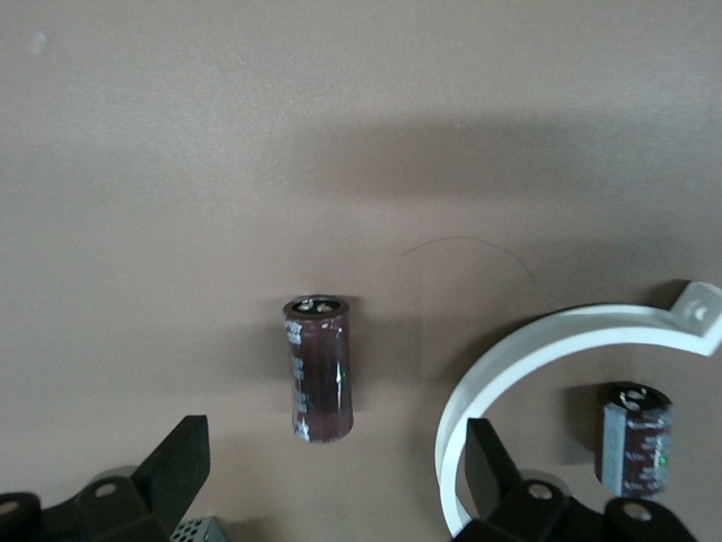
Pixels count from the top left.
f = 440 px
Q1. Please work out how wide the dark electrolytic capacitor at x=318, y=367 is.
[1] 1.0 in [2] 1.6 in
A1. 1

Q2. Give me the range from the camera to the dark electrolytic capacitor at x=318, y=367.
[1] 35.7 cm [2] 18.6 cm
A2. 2

